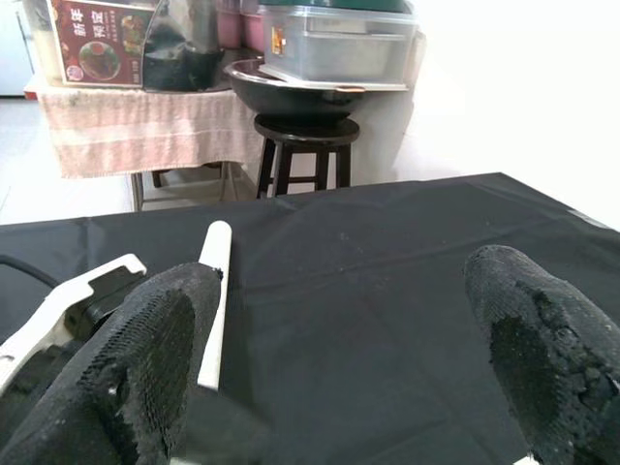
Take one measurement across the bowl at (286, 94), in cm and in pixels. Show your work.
True size ≈ 27.7 cm
Opposite edges: (229, 77), (350, 113)
Size in the image = √((350 - 229)² + (113 - 77)²) = 126 px
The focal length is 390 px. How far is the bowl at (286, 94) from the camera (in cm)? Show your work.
Distance = focal length · true size / size in the image = 390 · 27.7 / 126 = 85.7 cm
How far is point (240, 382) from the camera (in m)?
0.30
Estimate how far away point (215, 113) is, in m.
1.04
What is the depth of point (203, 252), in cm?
41.4
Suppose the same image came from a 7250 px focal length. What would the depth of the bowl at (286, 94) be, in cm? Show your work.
Distance = focal length · true size / size in the image = 7250 · 27.7 / 126 = 1593.8 cm
